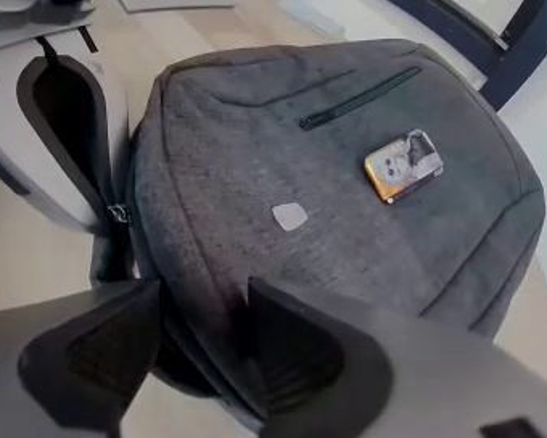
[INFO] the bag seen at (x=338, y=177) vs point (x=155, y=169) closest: Point (x=155, y=169).
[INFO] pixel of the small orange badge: (x=403, y=166)
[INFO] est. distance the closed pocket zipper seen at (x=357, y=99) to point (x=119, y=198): 22.6 cm.
